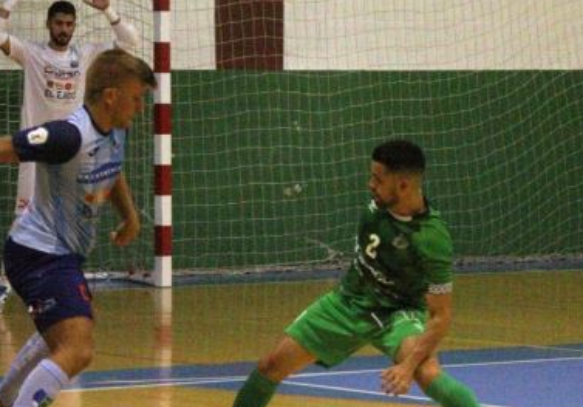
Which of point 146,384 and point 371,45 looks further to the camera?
point 371,45

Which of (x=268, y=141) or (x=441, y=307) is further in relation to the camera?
(x=268, y=141)

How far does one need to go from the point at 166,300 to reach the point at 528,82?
27.4 feet

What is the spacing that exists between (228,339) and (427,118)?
1139 cm

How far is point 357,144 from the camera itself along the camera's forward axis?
33892mm

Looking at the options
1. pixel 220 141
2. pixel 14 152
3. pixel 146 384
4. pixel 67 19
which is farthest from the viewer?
pixel 220 141

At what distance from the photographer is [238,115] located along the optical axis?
32.8 m

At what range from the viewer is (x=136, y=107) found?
13998 millimetres

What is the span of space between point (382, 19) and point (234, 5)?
2132 mm

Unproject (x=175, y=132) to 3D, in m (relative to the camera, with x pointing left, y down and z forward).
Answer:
(1.15, -0.70, 32.23)

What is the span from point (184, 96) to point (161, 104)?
229 centimetres

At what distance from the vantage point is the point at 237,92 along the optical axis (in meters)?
32.8

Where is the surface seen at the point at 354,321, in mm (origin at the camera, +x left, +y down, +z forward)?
(-279, 516, 14326)

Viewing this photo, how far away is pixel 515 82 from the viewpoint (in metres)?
35.2

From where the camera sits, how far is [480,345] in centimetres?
2261

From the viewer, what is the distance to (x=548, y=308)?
88.4ft

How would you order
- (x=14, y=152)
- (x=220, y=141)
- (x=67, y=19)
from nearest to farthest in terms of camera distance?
(x=14, y=152) → (x=67, y=19) → (x=220, y=141)

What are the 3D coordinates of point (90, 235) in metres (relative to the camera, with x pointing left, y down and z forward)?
(0.87, 0.14, 14.14)

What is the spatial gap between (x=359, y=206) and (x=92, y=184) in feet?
65.7

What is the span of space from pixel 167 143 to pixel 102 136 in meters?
16.2

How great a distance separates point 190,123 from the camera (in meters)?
32.4

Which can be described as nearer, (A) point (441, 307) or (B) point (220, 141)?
(A) point (441, 307)

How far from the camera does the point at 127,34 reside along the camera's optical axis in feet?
90.2
